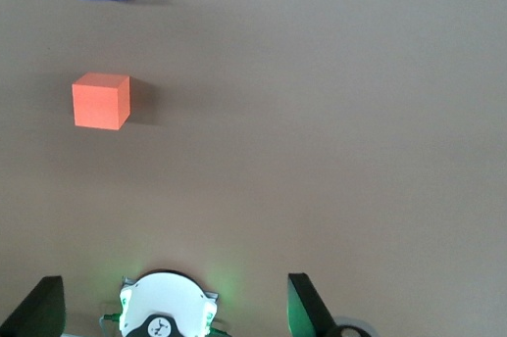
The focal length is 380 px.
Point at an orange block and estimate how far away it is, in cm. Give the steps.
Pixel: (99, 94)
Edges: (74, 101), (129, 101)
Size in the image = 129 - 74 = 55 px
Actual size ≈ 7.7 cm
Distance from the camera = focal length · actual size / size in the image = 380 · 7.7 / 55 = 53.2 cm
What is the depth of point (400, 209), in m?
0.604
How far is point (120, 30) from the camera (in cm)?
52.5
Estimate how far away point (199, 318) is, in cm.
67.9
